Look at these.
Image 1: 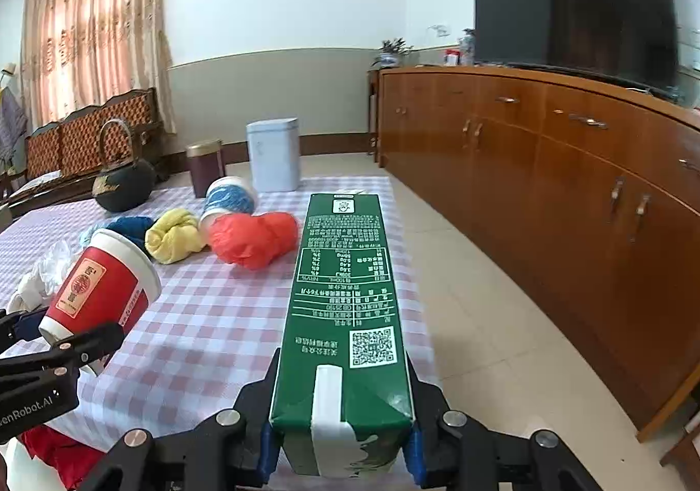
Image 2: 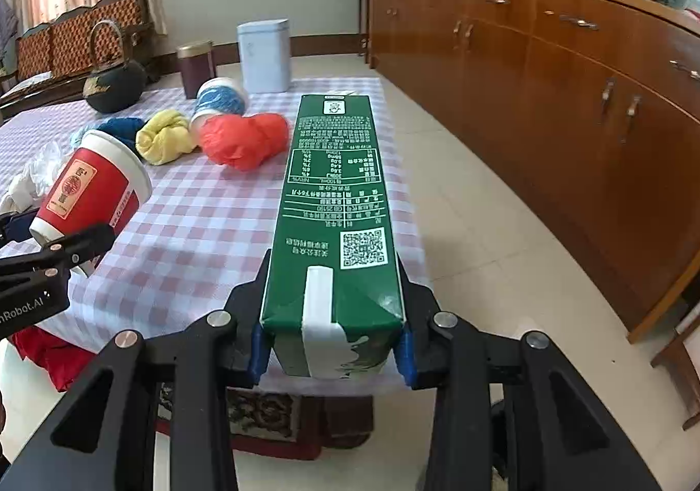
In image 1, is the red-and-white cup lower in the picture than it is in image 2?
Yes.
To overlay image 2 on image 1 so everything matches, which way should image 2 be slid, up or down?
Down.
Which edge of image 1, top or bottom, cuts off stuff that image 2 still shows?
Bottom.
